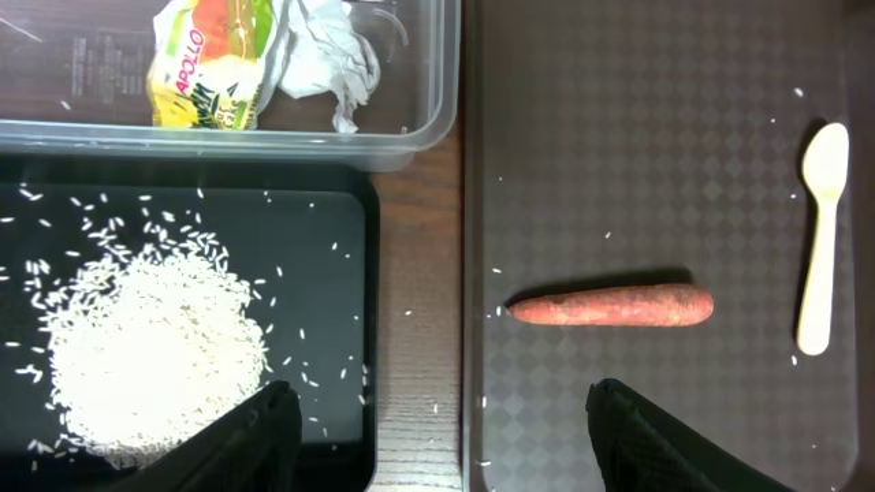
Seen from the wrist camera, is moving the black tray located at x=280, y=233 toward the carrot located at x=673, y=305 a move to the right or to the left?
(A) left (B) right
(B)

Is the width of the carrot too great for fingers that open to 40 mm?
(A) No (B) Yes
(A)

